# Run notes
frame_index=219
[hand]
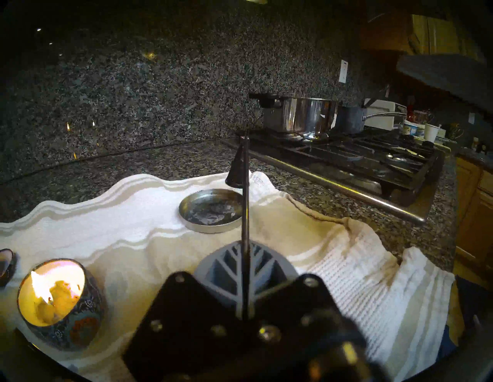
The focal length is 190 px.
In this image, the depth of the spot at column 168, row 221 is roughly 203 mm.
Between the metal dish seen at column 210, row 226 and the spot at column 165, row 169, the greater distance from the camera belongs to the spot at column 165, row 169.
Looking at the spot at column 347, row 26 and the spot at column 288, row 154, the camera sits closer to the spot at column 288, row 154.
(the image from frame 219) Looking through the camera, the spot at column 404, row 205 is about 242 mm away.
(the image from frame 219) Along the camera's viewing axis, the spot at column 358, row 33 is 835 mm out.
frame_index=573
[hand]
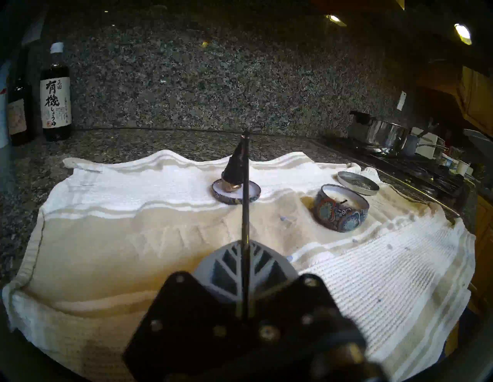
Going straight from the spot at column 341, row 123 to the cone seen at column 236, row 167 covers 778 mm.
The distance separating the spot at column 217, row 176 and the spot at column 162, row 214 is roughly 115 mm.
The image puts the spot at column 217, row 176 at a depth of 275 mm.
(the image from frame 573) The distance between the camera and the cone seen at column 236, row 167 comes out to 207 mm.
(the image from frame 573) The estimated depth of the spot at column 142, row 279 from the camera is 116 mm.
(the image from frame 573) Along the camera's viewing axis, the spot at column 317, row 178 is 340 mm out.
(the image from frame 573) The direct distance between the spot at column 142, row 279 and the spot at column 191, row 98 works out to 487 mm.
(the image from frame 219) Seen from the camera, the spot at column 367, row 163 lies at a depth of 351 mm.
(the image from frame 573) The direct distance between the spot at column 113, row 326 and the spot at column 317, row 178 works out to 343 mm.
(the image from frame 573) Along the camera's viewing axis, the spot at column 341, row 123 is 793 mm out.
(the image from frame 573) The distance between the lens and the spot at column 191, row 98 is 485 mm.
